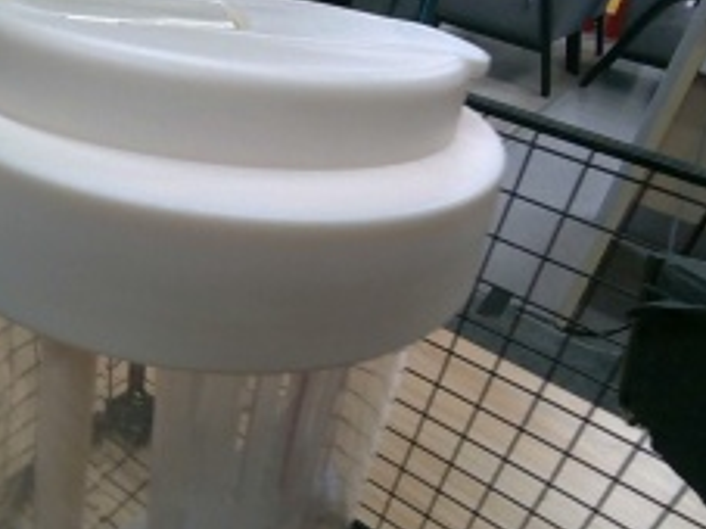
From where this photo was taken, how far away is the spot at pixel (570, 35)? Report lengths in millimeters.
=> 3389 millimeters
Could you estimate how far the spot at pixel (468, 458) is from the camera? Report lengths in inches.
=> 12.2 inches
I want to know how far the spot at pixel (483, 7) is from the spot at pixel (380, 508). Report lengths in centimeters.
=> 315.1 centimeters
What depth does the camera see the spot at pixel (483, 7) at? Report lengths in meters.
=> 3.114 meters
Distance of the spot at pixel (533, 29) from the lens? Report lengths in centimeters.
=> 308.4 centimeters
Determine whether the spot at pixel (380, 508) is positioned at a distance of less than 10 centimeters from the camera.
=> Nope
